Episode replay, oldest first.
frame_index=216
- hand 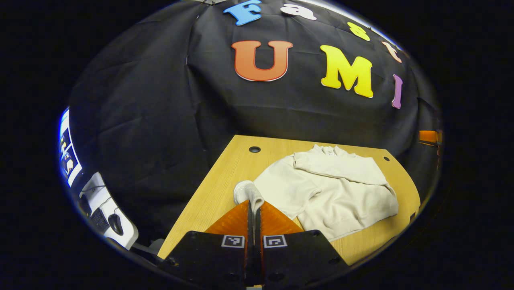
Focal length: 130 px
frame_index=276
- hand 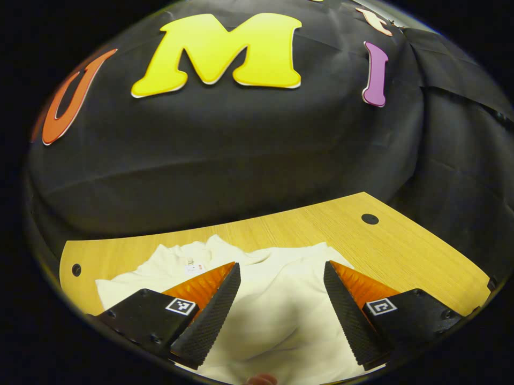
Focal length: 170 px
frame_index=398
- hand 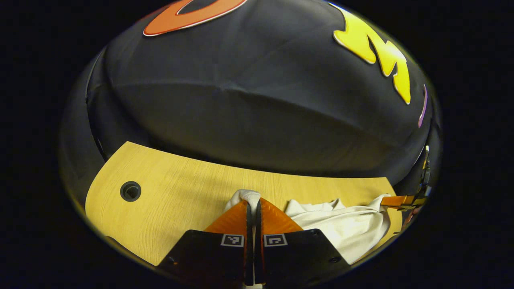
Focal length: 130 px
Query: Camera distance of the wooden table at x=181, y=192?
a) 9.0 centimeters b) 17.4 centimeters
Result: b)
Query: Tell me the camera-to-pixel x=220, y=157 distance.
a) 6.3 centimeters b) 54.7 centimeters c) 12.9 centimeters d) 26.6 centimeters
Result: d)
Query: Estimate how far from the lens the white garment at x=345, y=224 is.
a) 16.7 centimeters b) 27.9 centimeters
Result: a)
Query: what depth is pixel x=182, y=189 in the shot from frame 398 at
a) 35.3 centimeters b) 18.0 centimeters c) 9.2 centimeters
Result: b)
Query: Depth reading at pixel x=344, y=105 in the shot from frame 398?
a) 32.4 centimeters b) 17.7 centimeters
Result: b)
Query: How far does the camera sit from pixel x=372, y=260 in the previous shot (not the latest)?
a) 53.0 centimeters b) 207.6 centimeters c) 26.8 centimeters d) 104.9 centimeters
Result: c)
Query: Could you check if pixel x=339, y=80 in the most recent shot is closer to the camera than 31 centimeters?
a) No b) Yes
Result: b)
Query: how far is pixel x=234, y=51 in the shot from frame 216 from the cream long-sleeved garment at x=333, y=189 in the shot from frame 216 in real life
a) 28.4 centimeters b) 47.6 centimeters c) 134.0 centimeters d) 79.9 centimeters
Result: d)
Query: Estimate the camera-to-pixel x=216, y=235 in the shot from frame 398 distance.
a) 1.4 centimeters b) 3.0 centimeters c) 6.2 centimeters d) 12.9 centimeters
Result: c)
